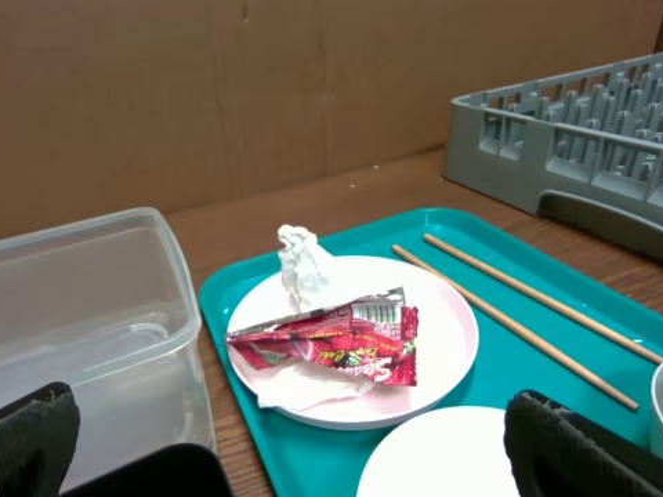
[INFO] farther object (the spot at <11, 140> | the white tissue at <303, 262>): the spot at <11, 140>
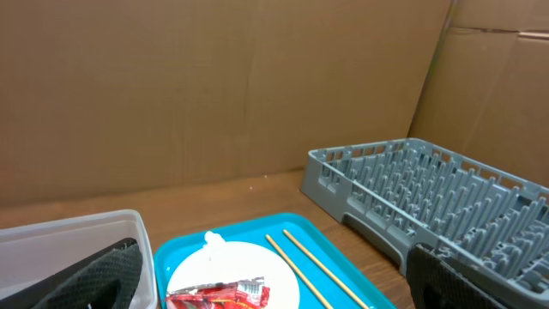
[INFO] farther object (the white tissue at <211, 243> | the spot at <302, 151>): the spot at <302, 151>
